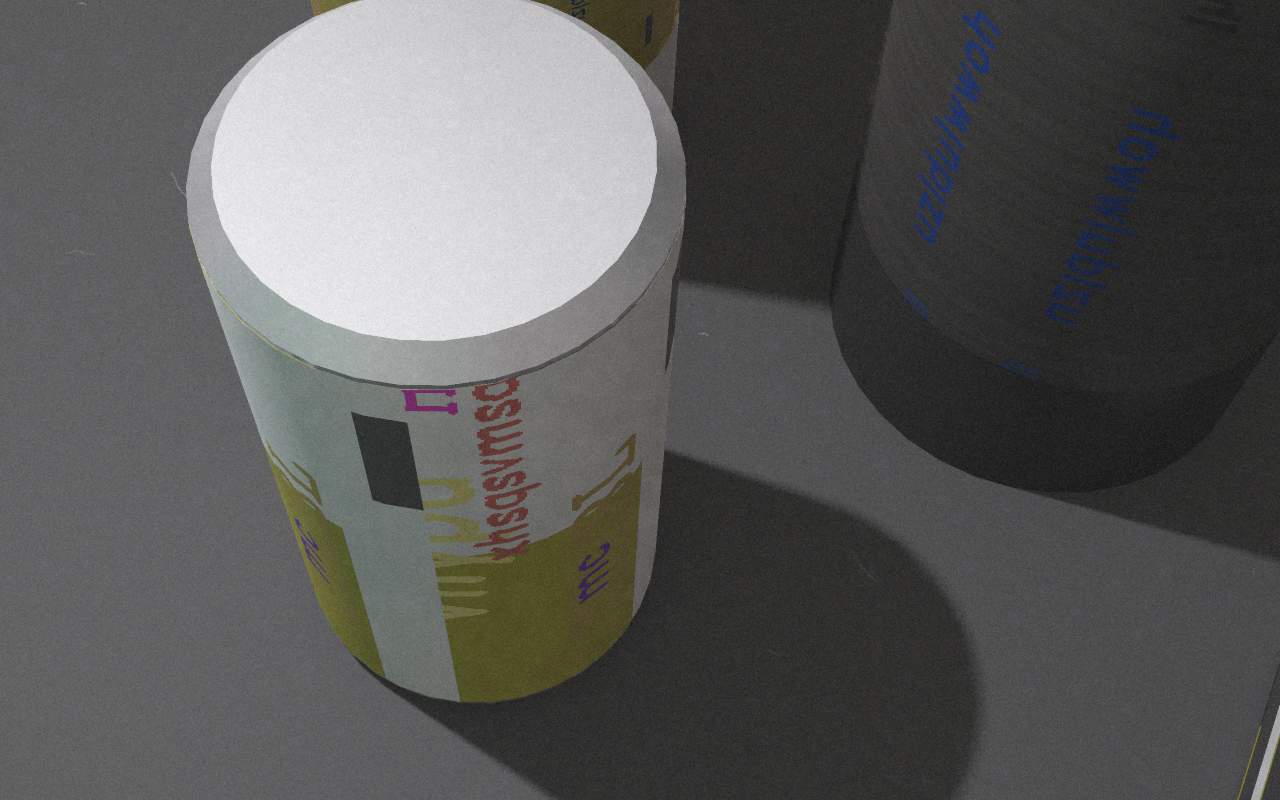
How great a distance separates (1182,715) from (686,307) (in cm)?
12.8

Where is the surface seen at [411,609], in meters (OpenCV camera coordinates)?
(-0.037, 0.034, 0.267)

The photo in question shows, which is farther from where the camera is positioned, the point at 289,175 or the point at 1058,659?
the point at 1058,659

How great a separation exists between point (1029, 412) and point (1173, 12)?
0.104 metres

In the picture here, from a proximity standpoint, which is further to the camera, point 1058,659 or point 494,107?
point 1058,659

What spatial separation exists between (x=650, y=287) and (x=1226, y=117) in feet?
0.284

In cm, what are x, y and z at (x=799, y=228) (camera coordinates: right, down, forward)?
(3.5, -3.8, 36.3)

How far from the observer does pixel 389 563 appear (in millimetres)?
253

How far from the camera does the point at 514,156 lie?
0.217 metres

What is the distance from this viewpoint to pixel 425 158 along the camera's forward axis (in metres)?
0.217

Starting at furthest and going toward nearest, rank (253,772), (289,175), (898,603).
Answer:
(898,603) > (253,772) > (289,175)

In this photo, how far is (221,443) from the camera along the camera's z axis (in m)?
0.333

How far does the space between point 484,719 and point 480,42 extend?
133 mm

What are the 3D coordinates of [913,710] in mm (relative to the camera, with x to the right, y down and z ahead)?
(51, 58, 309)

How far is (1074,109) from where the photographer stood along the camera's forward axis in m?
0.242

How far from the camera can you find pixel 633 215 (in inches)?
8.39

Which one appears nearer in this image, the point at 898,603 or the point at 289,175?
the point at 289,175

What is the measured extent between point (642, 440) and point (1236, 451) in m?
0.150

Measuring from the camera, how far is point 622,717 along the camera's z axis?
306 millimetres

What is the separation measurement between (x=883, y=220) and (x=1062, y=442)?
5.6 centimetres

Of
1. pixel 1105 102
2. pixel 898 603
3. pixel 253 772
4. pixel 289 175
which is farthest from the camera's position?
pixel 898 603

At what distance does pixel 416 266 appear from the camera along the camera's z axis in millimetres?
208

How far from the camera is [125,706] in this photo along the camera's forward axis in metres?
0.305
